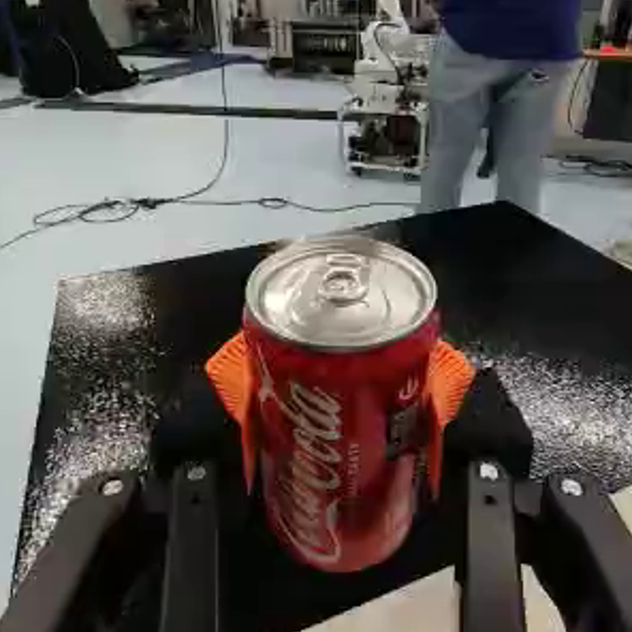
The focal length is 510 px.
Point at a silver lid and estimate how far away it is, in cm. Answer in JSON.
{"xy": [342, 295], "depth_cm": 14.4}
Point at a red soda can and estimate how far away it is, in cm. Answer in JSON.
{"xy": [346, 464], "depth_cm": 15.2}
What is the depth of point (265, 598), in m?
0.223
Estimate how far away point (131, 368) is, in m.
0.355
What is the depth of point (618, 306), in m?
0.403
